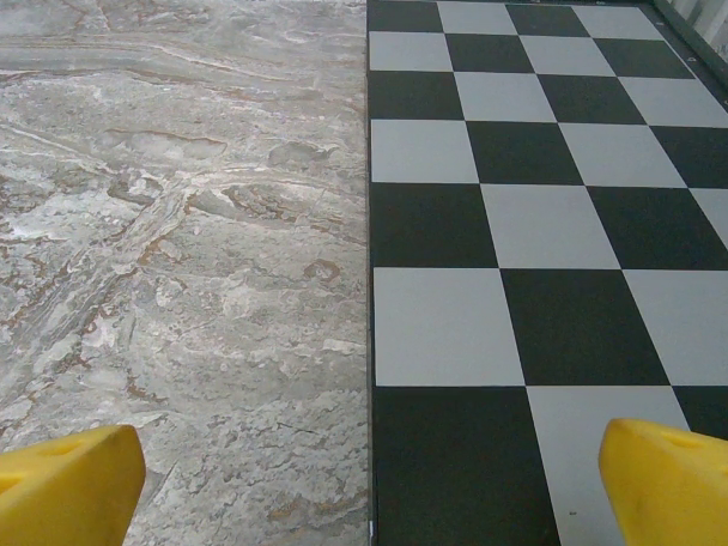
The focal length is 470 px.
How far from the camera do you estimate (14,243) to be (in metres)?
0.20

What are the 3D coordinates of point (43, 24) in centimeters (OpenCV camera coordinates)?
(-22.4, -17.4, 32.5)

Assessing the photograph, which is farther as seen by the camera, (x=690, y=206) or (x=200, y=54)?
(x=200, y=54)

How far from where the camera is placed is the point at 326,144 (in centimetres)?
25.0

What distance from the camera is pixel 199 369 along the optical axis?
16.9cm

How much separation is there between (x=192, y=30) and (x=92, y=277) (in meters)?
0.22

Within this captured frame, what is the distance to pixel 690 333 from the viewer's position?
5.28 inches

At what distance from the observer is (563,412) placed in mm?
119

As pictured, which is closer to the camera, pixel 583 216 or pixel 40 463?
pixel 40 463

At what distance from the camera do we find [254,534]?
0.14 meters

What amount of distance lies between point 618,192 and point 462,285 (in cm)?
7.8

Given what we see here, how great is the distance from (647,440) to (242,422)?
121 mm

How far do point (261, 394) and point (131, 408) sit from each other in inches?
1.73

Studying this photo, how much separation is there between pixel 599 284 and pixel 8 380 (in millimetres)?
202

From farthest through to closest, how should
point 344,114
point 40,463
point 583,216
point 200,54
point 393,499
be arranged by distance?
point 200,54 → point 344,114 → point 583,216 → point 393,499 → point 40,463

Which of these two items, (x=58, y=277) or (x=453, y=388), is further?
(x=58, y=277)

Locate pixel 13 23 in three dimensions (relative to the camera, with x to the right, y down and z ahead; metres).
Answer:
(-0.245, -0.175, 0.325)

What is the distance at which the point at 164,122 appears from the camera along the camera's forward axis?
25.8cm

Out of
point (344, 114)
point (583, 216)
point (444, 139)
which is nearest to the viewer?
point (583, 216)

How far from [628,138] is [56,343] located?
0.787ft

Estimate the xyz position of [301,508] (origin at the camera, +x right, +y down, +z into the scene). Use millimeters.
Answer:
(-19, 71, 142)

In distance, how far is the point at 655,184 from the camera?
0.572 feet

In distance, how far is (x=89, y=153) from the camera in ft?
0.79
